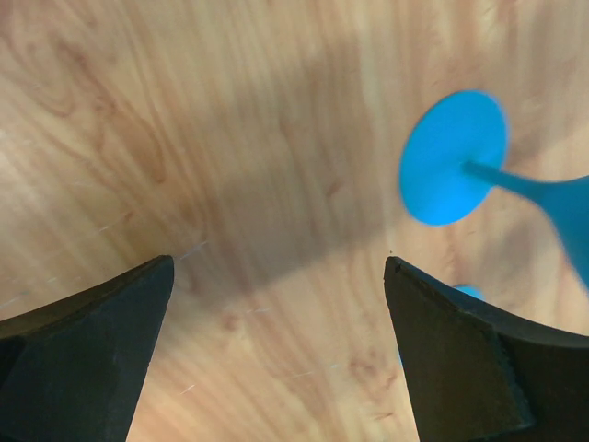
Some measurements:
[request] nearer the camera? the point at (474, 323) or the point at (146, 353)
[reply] the point at (474, 323)
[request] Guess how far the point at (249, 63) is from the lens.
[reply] 135 millimetres
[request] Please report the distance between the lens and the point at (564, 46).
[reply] 194 millimetres
